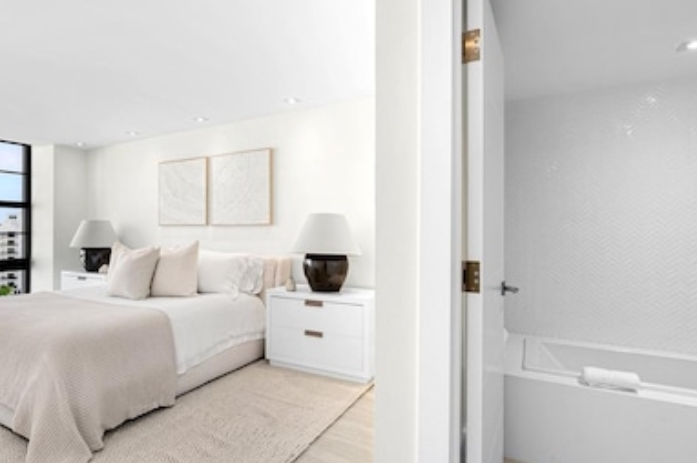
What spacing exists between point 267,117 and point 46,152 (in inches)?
125

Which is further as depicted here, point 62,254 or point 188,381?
point 62,254

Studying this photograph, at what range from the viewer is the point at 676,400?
6.65 feet

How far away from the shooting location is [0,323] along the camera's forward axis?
229cm

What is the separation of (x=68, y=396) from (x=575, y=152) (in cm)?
336

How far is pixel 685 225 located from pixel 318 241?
7.34ft

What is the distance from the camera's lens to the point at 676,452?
6.62ft

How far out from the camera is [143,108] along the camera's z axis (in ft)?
12.5

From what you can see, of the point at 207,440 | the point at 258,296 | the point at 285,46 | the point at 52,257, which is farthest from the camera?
the point at 52,257

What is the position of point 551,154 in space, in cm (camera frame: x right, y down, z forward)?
(129, -51, 326)

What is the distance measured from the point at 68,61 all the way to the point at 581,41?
9.87 ft

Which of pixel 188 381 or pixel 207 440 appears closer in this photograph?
pixel 207 440

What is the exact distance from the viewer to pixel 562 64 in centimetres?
270

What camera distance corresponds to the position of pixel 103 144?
5239 mm

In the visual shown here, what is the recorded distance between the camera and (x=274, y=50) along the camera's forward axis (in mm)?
2800

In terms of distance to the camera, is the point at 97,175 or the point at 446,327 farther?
the point at 97,175

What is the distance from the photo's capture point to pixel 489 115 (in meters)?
1.56

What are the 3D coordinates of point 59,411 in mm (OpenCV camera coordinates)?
(-1389, 862, 1848)

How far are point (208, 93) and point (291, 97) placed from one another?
691 mm

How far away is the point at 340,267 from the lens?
11.6 ft

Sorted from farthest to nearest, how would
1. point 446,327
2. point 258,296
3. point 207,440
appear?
point 258,296
point 207,440
point 446,327

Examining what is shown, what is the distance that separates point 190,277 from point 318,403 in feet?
5.11

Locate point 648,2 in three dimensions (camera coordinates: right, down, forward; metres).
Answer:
(1.14, -0.89, 2.02)
